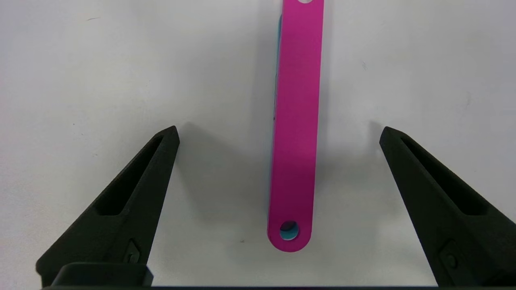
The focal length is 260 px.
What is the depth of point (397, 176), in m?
0.111
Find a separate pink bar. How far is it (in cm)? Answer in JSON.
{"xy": [296, 121], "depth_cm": 11.9}
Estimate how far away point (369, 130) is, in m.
0.136
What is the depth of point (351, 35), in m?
0.140
